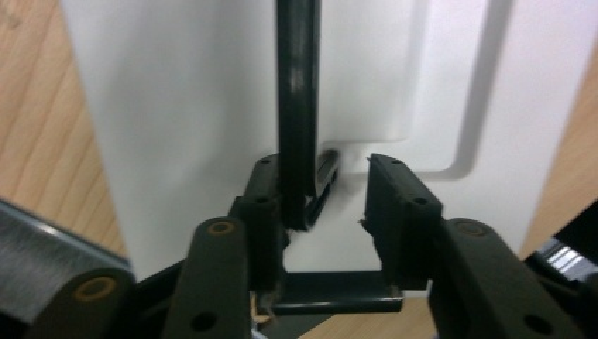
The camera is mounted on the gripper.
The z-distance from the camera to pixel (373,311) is 14cm.
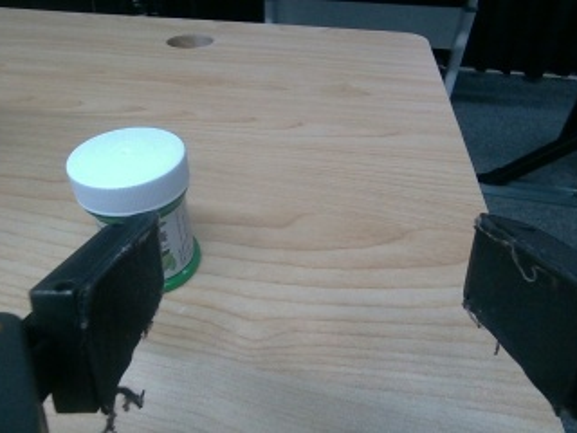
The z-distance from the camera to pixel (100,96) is 30cm.
